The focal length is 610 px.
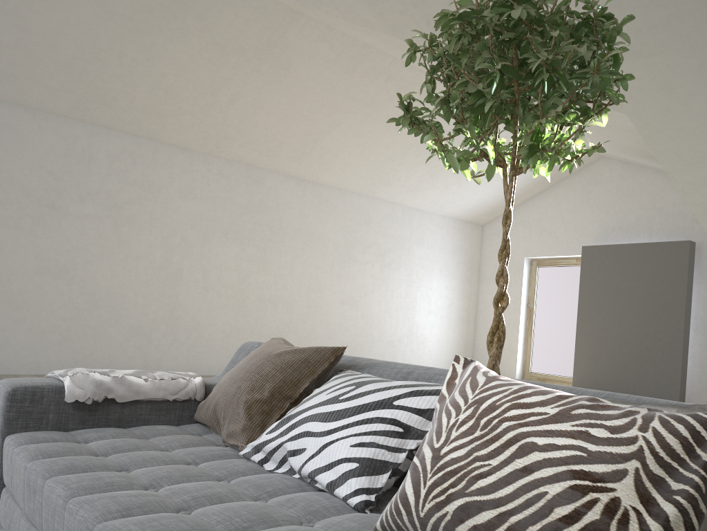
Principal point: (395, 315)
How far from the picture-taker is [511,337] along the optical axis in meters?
10.6

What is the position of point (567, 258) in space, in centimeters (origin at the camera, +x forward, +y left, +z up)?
(1010, -283, 95)

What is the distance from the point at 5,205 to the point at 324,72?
3572 millimetres

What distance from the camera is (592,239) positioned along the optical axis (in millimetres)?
9575

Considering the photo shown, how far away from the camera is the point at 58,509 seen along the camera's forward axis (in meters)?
1.25

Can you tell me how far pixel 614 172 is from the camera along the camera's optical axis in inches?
369

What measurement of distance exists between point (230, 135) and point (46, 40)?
2197 millimetres

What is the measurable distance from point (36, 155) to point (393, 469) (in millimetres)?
6645

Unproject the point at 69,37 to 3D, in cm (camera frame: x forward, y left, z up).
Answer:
(560, 299, 255)

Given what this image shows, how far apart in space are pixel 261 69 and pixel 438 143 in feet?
16.5

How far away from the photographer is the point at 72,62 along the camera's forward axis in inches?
232

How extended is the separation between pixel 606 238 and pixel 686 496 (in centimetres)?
917

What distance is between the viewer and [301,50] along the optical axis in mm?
6268

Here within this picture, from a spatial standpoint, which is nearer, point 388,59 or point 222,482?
point 222,482

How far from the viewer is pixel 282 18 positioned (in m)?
5.82

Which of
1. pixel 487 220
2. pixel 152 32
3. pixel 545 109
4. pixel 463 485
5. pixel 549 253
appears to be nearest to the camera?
pixel 463 485

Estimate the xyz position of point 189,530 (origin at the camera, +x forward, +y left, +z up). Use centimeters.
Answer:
(106, 36, -37)

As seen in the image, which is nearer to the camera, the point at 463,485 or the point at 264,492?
the point at 463,485

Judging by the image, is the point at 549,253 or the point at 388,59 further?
the point at 549,253

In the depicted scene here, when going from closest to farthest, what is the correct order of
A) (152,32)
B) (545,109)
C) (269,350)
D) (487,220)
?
(545,109), (269,350), (152,32), (487,220)

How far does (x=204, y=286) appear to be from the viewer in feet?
25.3

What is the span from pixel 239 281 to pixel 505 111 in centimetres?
662

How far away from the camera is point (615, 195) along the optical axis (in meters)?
9.34
